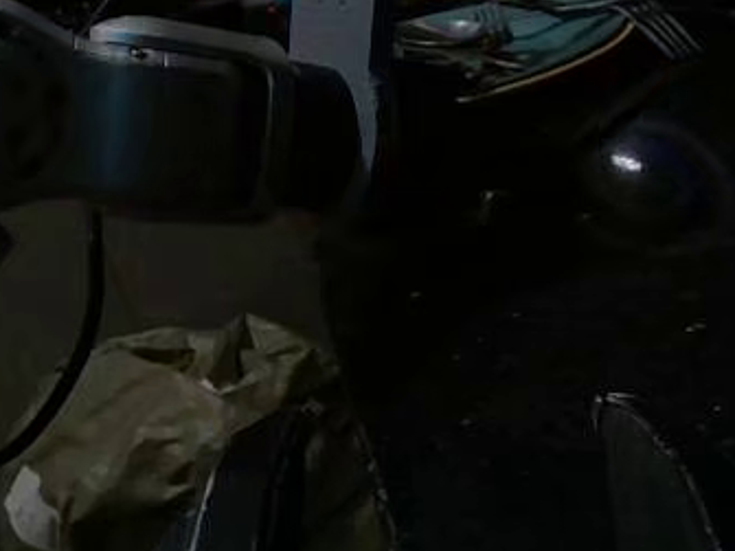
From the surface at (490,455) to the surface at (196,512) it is 14.5 centimeters.
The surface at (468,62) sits 52.1 centimeters from the camera.
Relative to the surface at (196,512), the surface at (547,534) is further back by 10.5 centimeters.
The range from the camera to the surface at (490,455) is 22.0 centimeters.
